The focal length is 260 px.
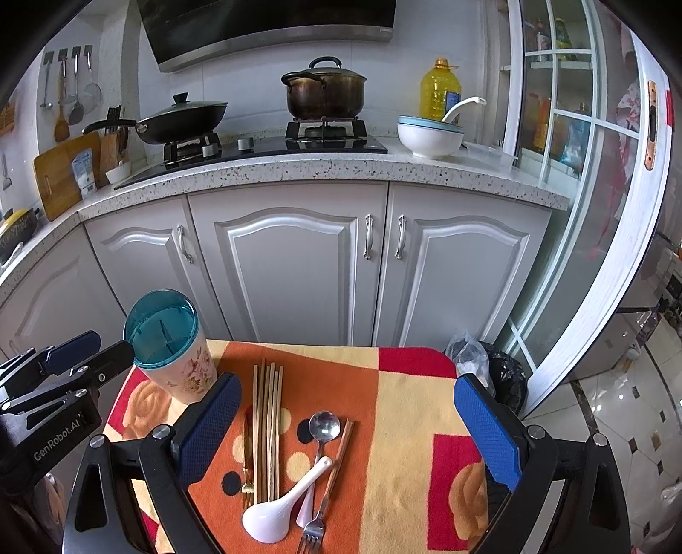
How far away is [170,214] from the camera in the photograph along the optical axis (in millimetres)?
496

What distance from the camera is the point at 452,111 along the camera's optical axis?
35.2cm

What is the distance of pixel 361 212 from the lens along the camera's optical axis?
52.0 centimetres

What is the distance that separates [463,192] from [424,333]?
17.22 inches

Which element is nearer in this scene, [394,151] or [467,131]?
[394,151]

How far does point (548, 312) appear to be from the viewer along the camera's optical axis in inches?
24.87

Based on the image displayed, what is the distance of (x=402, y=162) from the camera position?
1.396 ft

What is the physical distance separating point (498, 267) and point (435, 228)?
0.23m

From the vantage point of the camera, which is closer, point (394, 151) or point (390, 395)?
point (390, 395)

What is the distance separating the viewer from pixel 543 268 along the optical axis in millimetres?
599

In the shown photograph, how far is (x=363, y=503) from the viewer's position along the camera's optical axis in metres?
0.24

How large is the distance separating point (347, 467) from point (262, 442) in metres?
0.11

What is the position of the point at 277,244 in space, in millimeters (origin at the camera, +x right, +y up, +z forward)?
(-148, 129, 569)

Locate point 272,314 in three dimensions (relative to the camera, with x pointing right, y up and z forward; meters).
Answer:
(-0.197, -0.034, 0.715)

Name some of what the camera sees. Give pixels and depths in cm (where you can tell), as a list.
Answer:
- silver fork (313, 530)
- white ceramic spoon (281, 507): 22.7 cm
- glass sliding door (597, 213)
- small cloth-covered table (401, 426): 32.3 cm
- oil bottle (441, 92): 60.8 cm
- black bin bag (499, 375): 69.3 cm

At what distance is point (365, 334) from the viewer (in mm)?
770

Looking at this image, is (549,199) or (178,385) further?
(549,199)

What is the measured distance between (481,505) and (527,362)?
23.86 inches
